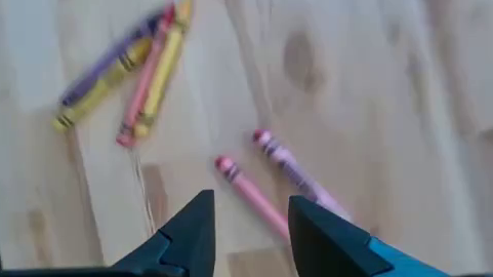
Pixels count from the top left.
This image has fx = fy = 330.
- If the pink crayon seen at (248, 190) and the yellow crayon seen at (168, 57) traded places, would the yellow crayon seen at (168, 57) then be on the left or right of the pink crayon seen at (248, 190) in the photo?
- right
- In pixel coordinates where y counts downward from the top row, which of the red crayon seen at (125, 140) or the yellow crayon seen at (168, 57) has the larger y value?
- the red crayon
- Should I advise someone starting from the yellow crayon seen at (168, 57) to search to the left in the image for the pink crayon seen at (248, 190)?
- no
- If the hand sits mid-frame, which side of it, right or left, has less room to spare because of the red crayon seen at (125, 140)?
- left
